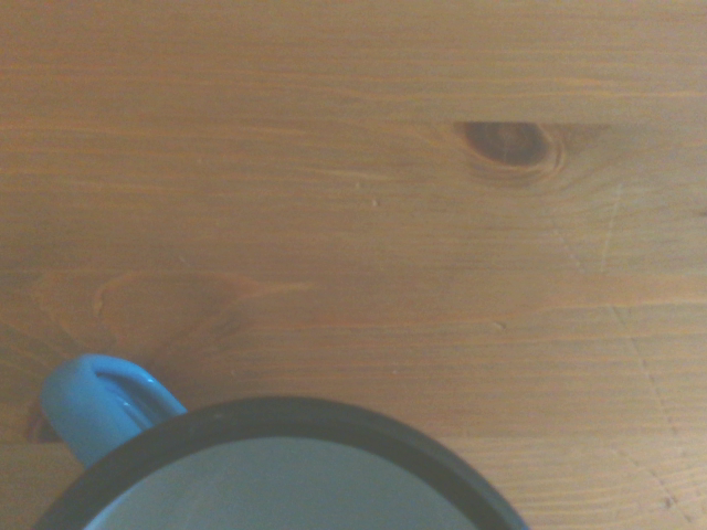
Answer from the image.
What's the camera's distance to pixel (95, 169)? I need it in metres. 0.188 m
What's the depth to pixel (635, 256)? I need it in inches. 7.7 in
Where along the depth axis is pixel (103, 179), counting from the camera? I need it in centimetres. 18.8 cm
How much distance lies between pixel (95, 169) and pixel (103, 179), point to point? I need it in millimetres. 4 mm
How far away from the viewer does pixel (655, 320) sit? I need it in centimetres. 19.2 cm
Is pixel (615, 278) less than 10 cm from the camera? no
